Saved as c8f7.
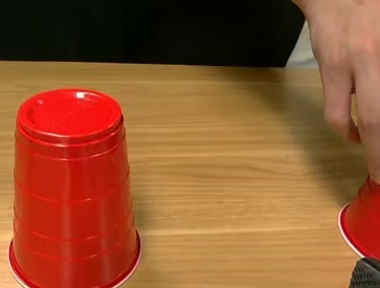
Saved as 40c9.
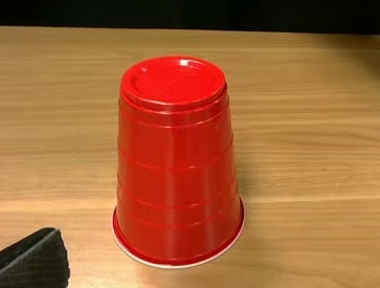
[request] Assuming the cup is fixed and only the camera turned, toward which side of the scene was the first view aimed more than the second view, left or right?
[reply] Right
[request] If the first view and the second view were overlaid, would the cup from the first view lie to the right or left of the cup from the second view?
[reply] Left
